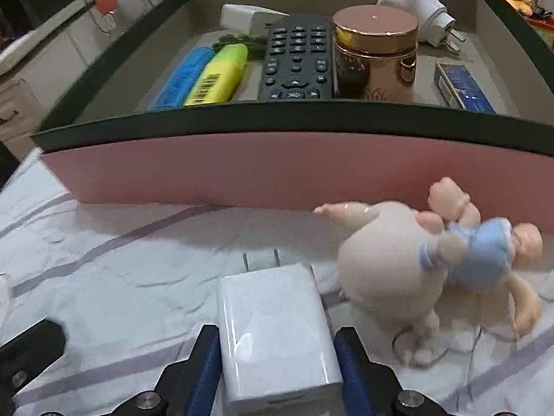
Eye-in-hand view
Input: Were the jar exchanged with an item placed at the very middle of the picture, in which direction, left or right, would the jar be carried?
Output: left
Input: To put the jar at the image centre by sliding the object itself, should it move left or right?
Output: left
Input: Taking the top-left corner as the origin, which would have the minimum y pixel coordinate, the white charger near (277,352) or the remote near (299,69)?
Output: the remote
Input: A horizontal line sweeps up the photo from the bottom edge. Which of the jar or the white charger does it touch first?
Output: the white charger
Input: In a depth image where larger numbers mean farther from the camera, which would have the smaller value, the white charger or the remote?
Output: the white charger
